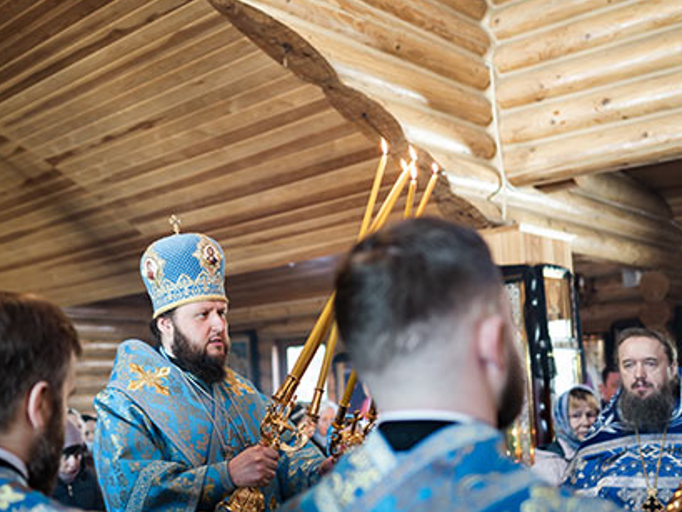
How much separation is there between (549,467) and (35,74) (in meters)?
4.95

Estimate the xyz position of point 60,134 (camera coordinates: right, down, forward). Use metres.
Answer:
(-2.54, -1.11, 7.39)

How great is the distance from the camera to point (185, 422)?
3038mm

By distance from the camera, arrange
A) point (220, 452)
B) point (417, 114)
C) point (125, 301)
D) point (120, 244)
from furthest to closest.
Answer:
point (125, 301) → point (120, 244) → point (417, 114) → point (220, 452)

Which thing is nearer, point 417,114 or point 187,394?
point 187,394

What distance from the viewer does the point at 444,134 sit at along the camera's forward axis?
6.06 metres

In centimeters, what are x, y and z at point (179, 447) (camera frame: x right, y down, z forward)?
(-59, 70, 297)

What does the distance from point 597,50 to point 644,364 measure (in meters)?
2.76

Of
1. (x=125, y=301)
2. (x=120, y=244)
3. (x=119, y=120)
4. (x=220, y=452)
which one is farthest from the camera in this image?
(x=125, y=301)

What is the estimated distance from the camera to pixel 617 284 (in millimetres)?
10194

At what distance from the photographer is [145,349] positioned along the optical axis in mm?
3278

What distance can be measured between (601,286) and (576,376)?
3.86 meters

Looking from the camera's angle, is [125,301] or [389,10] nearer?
[389,10]

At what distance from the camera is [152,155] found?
7237 mm

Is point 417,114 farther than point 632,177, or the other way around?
point 632,177

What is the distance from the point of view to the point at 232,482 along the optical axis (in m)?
2.68

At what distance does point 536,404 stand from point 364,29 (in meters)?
2.99

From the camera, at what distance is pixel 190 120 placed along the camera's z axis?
6.67m

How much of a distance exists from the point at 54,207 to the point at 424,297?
8084 mm

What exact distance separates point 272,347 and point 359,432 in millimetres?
10143

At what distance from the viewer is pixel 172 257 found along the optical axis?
11.0 ft

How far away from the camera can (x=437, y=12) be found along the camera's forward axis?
635cm

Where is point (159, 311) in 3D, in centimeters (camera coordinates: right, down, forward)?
(-75, 22, 335)
